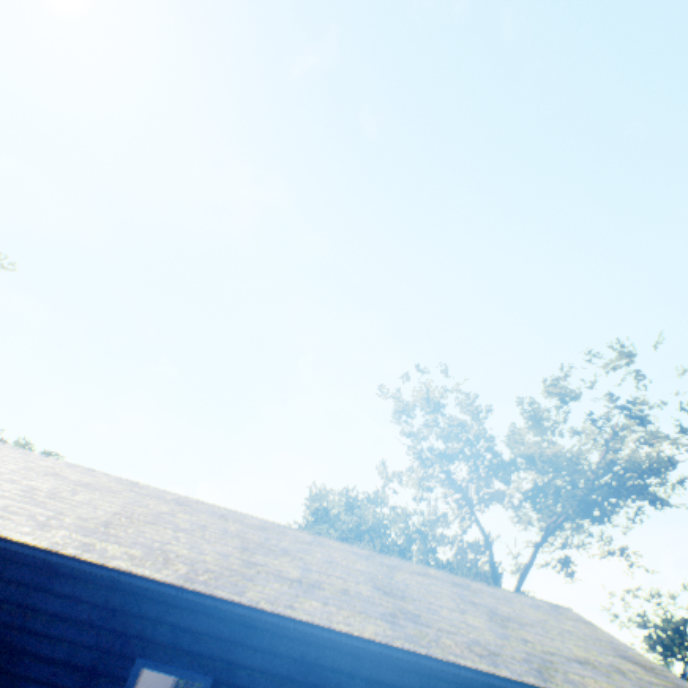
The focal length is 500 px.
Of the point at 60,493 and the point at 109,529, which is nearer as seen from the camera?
the point at 109,529

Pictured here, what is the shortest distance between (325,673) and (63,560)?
3.69 metres

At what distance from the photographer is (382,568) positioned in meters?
10.3

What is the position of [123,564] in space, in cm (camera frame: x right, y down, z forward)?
(-265, 273, 609)

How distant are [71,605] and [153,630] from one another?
1.15 metres

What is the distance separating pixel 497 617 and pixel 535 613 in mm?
2103

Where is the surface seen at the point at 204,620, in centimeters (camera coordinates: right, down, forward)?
(-193, 392, 681)

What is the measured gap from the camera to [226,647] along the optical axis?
6.65 meters

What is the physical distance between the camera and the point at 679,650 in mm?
44389

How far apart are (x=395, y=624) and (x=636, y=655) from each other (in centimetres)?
573

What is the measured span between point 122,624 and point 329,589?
9.41 ft

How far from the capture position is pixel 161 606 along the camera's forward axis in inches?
270

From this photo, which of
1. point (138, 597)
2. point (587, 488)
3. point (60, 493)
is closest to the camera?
point (138, 597)

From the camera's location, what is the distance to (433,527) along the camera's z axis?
2646 centimetres

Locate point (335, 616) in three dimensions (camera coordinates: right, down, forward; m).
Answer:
(-0.10, 3.59, 6.20)

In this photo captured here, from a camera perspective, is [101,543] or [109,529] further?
[109,529]

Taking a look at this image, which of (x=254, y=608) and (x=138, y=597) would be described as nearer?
(x=254, y=608)

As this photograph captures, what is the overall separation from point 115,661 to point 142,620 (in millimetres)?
552

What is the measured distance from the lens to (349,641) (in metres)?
5.76

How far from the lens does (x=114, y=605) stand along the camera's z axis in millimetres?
6826

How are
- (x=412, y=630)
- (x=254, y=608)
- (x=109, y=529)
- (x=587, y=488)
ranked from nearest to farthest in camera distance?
(x=254, y=608) → (x=412, y=630) → (x=109, y=529) → (x=587, y=488)

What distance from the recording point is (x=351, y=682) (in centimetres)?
653

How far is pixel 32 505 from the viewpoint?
25.2 ft
